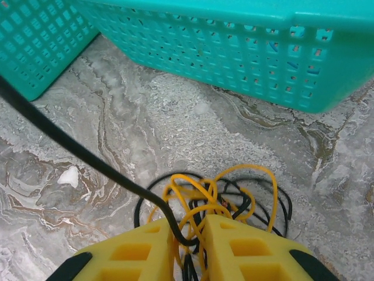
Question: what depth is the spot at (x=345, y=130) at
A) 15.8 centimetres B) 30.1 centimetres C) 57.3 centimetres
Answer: A

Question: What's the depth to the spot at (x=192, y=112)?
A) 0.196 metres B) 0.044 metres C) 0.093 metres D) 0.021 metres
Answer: A

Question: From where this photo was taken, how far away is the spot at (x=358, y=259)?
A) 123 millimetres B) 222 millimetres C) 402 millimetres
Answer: A

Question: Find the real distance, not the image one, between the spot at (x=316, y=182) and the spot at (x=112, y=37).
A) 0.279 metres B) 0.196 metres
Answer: B

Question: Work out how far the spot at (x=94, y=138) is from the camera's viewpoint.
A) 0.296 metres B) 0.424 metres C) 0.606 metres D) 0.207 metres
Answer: D

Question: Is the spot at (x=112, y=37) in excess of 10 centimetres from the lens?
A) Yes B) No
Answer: A

